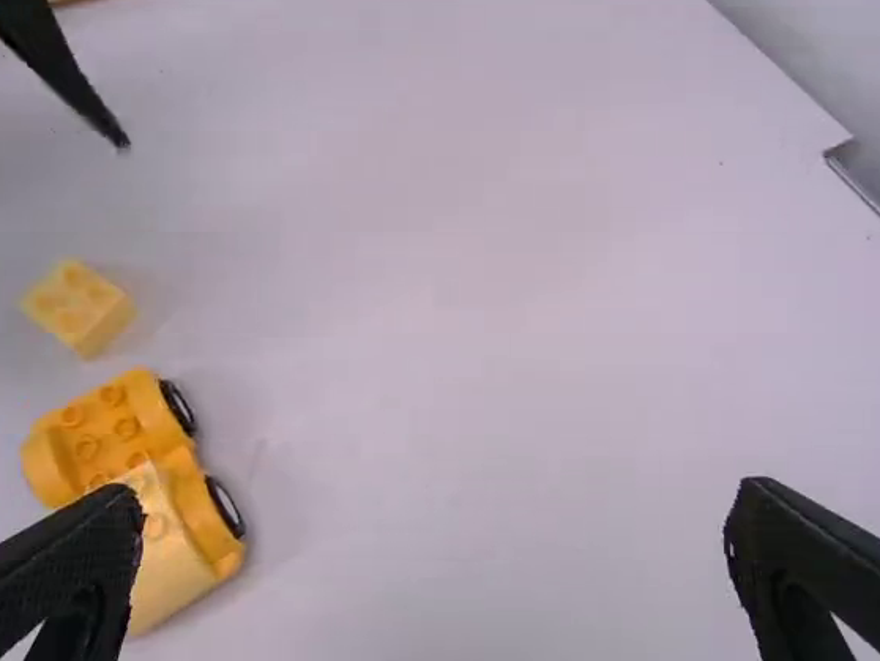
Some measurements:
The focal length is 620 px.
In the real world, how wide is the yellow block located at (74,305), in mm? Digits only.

40

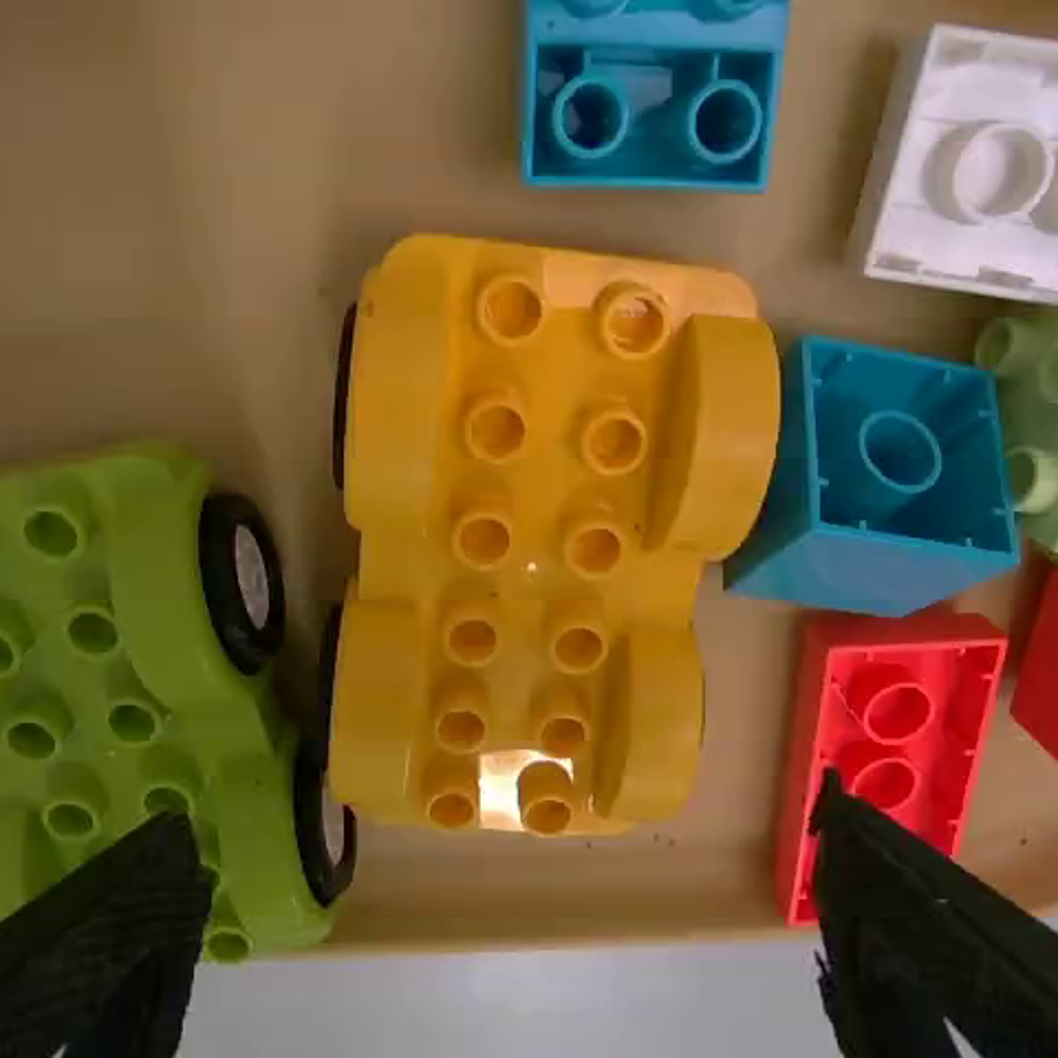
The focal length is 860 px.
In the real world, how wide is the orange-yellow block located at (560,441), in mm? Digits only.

54

